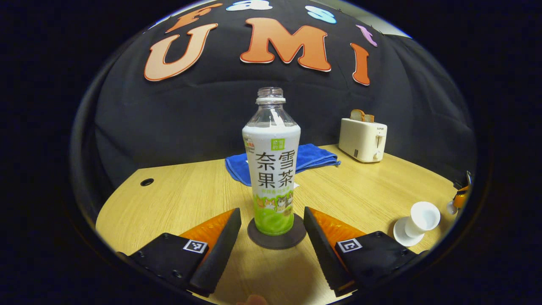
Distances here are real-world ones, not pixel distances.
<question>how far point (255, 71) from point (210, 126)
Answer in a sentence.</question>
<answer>The Euclidean distance from point (255, 71) to point (210, 126) measures 261 millimetres.</answer>
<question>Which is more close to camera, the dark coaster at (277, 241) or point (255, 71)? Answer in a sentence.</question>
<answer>In this photo, of the dark coaster at (277, 241) and point (255, 71), the one closer to the camera is the dark coaster at (277, 241).</answer>
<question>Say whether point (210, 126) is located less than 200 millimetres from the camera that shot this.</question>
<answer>No.</answer>
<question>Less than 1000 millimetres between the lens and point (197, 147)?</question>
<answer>Yes.</answer>
